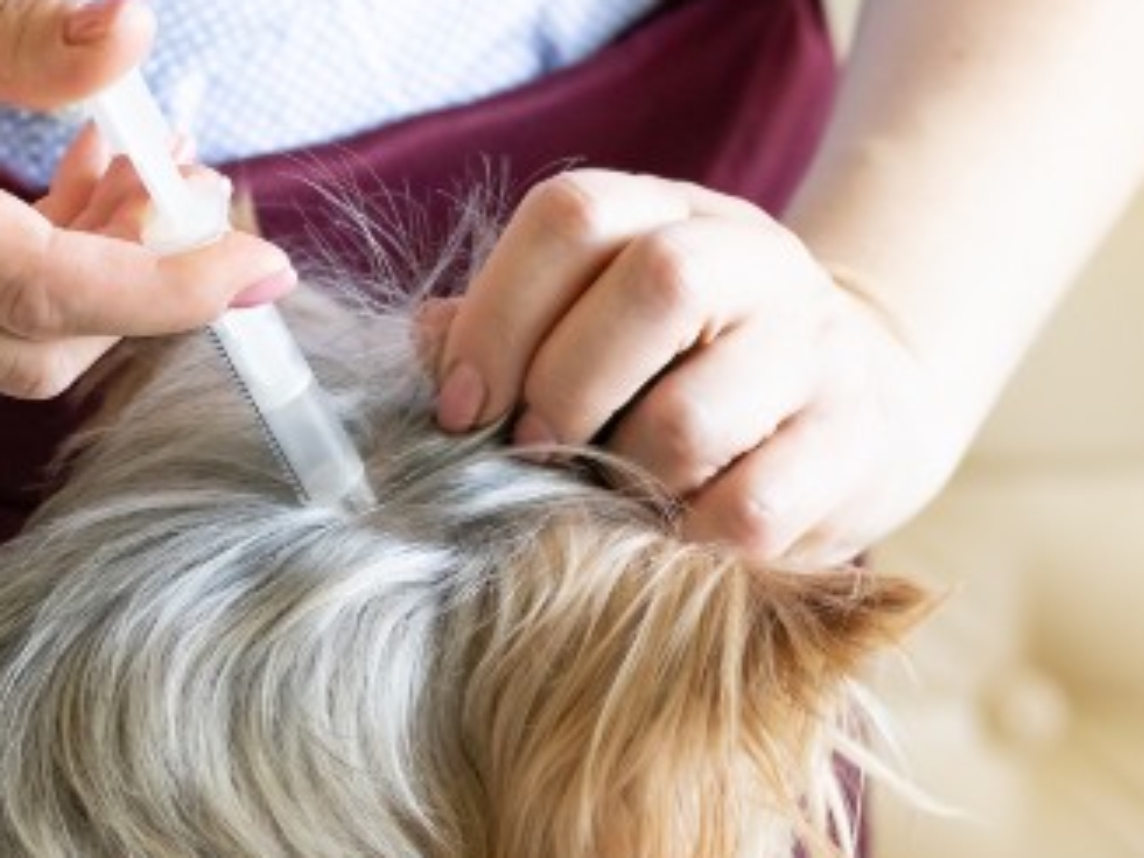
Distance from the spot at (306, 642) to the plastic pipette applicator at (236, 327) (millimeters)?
About 53 mm apart.
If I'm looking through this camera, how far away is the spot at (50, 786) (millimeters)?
The spot at (50, 786) sits about 714 mm away.
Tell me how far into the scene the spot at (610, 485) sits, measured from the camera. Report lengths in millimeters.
That's 737 mm.
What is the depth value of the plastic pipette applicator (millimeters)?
That's 721 mm.
